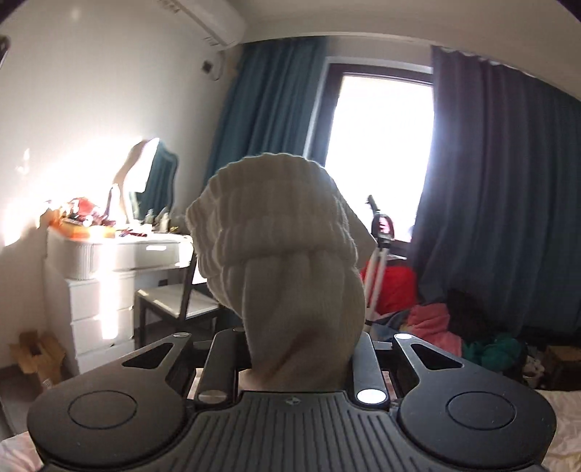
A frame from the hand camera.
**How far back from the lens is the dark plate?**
This image doesn't seem to have a dark plate in it.

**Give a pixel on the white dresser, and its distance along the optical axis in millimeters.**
(109,275), 967 mm

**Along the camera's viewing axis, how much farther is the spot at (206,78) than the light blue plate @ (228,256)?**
The camera can't see the light blue plate from here.

